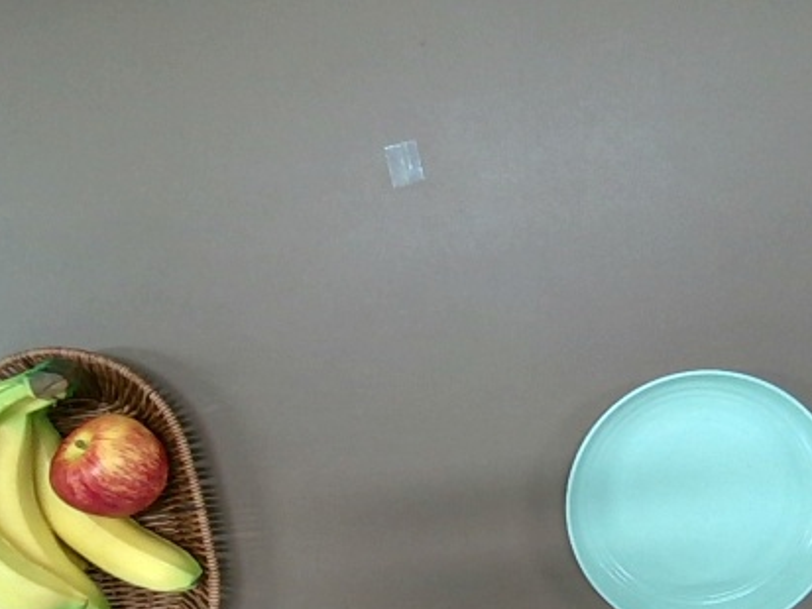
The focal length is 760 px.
How wide is the red apple at (109, 468), for grasping purposes?
[A] 128 millimeters
[B] 73 millimeters
Answer: B
